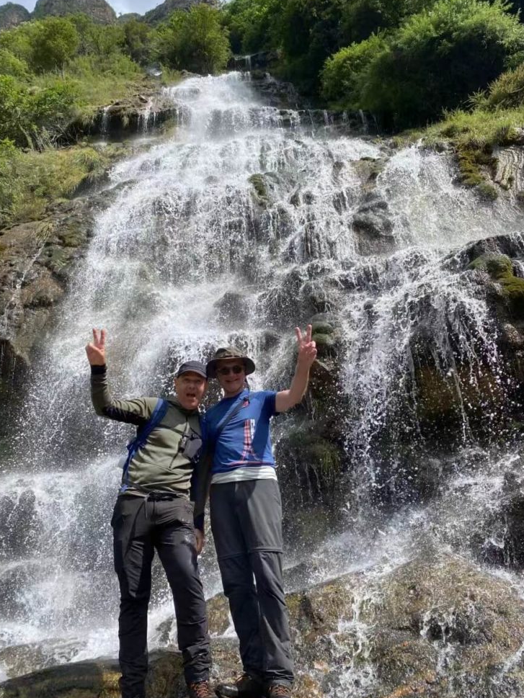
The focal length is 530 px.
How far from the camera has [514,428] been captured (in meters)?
5.78

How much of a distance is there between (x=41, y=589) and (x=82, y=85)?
22.5 meters

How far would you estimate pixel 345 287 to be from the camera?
838 cm

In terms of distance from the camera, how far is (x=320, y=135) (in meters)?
17.2

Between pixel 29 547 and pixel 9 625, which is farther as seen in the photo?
pixel 29 547

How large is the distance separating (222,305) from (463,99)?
34.1 ft

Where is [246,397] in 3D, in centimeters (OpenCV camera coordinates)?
(-10, 31, 342)

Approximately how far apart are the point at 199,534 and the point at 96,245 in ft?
32.0

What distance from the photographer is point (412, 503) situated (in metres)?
5.71

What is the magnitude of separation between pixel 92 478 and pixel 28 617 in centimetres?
193

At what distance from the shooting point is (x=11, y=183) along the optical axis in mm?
13883

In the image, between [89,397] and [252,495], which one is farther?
[89,397]

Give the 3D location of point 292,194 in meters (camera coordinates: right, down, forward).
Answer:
(0.70, -3.59, 12.12)

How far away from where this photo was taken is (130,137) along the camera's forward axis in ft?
63.2

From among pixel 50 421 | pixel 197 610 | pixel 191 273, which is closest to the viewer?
pixel 197 610

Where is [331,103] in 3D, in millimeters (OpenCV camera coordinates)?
(2609, -9266, 19665)

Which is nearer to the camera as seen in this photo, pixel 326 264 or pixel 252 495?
pixel 252 495

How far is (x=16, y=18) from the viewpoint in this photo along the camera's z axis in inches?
2643

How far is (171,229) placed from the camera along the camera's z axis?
39.1 feet

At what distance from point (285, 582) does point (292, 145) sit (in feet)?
43.2

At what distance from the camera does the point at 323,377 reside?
6729 mm

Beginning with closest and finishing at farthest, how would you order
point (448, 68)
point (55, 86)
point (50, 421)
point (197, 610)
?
1. point (197, 610)
2. point (50, 421)
3. point (448, 68)
4. point (55, 86)

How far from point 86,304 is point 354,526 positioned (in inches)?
280
